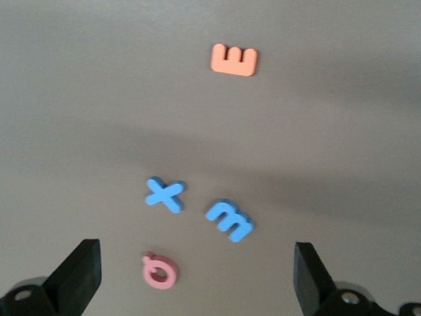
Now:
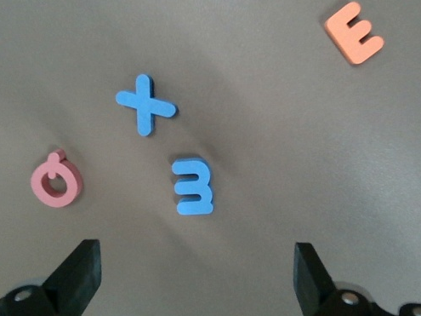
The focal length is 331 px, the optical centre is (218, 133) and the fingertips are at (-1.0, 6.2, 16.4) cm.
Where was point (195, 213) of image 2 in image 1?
[243, 235]
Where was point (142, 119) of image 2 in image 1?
[169, 204]
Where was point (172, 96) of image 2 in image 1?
[174, 177]
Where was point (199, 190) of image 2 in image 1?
[234, 220]
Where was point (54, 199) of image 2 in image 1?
[165, 283]
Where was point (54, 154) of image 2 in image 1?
[145, 257]
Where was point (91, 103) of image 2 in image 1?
[139, 215]
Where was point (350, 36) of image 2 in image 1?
[232, 63]
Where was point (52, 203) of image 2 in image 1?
[166, 286]
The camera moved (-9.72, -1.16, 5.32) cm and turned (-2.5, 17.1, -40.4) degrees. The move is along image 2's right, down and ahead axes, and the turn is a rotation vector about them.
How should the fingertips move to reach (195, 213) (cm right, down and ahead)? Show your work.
Match in image 1: (243, 235)
Lens distortion: small
Without the rotation = (243, 235) rotated by (2.5, -17.1, 40.4) degrees = (80, 182)
Parallax in x = 80 - 195 = -115 px
Pixels from centre = 80 - 218 = -138 px
Depth = (focal length * move right - pixels from centre * move ahead) / parallax = (331 * (-9.72) - (-138) * 5.32) / (-115) = (-3217.32 - (-734.16)) / (-115) = -2483.16 / (-115) = 21.6 cm
Right of the camera = (x - centre x) * depth / focal length = (195 - 218) * 21.6 / 331 = -1.5 cm
Down from the camera = (y - centre y) * depth / focal length = (213 - 133) * 21.6 / 331 = 5.2 cm
Offset = (right, down, depth) - fingertips = (-1.5, 5.2, 21.6) - (-1.0, 6.2, 16.4) = (-0.5, -1.0, 5.2) cm
If I closed now, would that point be between the fingertips? no
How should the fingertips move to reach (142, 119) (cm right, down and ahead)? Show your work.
Match in image 1: (169, 204)
Lens distortion: small
Without the rotation = (169, 204) rotated by (2.5, -17.1, 40.4) degrees = (34, 107)
Parallax in x = 34 - 142 = -108 px
Pixels from centre = 34 - 218 = -184 px
Depth = (focal length * move right - pixels from centre * move ahead) / parallax = (331 * (-9.72) - (-184) * 5.32) / (-108) = (-3217.32 - (-978.88)) / (-108) = -2238.44 / (-108) = 20.7 cm
Right of the camera = (x - centre x) * depth / focal length = (142 - 218) * 20.7 / 331 = -4.8 cm
Down from the camera = (y - centre y) * depth / focal length = (119 - 133) * 20.7 / 331 = -0.9 cm
Offset = (right, down, depth) - fingertips = (-4.8, -0.9, 20.7) - (-1.0, 6.2, 16.4) = (-3.8, -7.1, 4.3) cm
If I closed now, would that point be between the fingertips? no
